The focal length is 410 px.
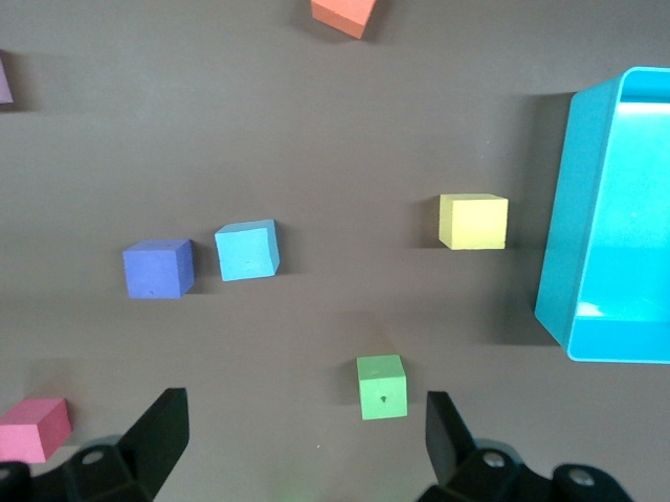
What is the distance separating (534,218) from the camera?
53.4 cm

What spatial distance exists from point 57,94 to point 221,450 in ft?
1.749

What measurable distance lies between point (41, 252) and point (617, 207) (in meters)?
0.764

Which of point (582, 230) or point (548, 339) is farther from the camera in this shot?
point (548, 339)

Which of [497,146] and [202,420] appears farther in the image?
[202,420]

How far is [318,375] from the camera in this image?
0.584 m

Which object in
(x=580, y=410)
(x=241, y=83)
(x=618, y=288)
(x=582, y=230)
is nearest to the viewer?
(x=582, y=230)

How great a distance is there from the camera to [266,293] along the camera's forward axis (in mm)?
552

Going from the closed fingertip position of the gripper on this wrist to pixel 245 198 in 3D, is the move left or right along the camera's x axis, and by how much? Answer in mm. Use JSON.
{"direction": "left", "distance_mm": 107}

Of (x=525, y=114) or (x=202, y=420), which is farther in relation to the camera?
(x=202, y=420)

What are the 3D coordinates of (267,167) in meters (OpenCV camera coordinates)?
(-0.089, -0.107, 0.511)

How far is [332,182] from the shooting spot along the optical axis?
1.698ft

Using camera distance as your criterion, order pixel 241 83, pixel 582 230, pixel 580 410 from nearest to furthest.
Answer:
pixel 582 230 → pixel 241 83 → pixel 580 410

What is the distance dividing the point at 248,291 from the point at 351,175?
20.8 centimetres

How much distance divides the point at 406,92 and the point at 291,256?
0.253 m

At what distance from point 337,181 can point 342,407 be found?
0.330m

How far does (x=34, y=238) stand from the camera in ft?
1.729

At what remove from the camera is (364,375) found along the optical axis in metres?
0.534

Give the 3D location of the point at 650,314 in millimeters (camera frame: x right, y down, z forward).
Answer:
(442, 87, 567)

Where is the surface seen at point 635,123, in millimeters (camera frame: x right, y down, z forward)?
(375, -162, 504)

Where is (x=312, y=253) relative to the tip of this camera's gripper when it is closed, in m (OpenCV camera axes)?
(-0.023, -0.058, 0.376)

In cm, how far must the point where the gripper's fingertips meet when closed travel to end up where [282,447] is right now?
51.2

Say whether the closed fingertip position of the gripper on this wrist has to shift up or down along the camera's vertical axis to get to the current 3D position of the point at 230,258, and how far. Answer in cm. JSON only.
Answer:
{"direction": "up", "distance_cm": 5.2}

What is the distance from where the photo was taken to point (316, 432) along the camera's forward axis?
1.991ft

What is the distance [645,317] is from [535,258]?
0.188m

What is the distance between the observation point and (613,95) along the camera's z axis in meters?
0.412

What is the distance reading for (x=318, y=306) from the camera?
55.8cm
